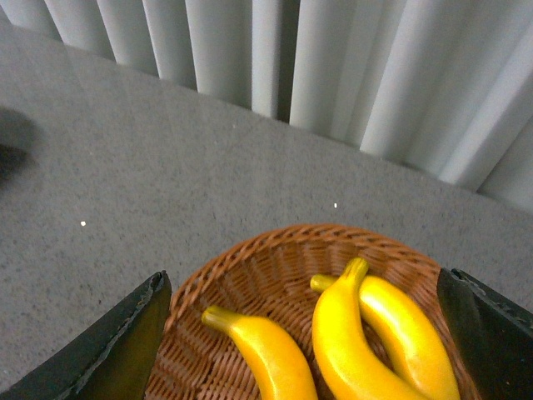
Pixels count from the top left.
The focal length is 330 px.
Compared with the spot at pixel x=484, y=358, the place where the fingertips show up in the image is higher.
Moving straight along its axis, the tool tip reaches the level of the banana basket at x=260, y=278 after 15 centimetres.
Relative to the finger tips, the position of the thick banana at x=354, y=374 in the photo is lower.
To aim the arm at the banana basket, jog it 1 centimetre left and 14 centimetres down.
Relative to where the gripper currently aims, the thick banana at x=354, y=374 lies 5 centimetres right and 14 centimetres down.
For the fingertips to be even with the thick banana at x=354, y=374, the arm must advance 6 centimetres.
